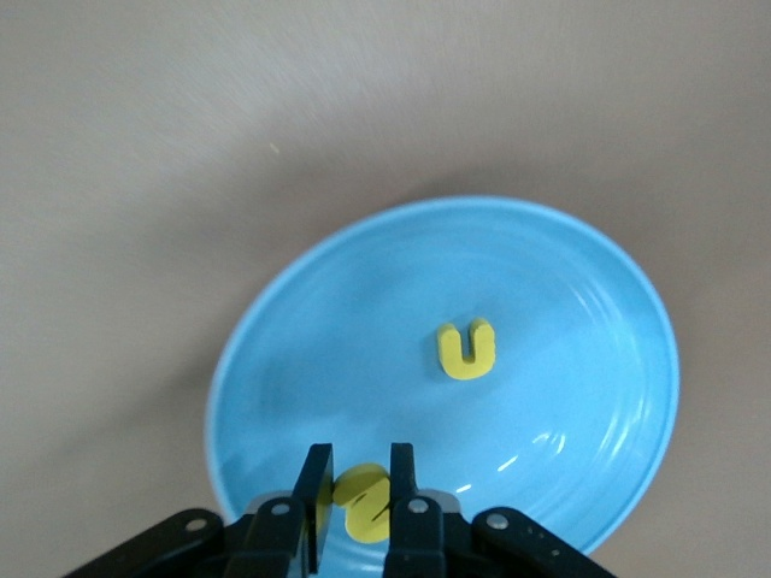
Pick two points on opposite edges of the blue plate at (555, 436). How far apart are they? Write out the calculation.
Real size: about 18.5 cm
Edges: (227, 345), (678, 387)
Size in pixels = sqrt((678 - 227)^2 + (387 - 345)^2) = 453 px
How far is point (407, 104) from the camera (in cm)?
17.3
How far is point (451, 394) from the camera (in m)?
0.205
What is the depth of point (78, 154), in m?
0.163
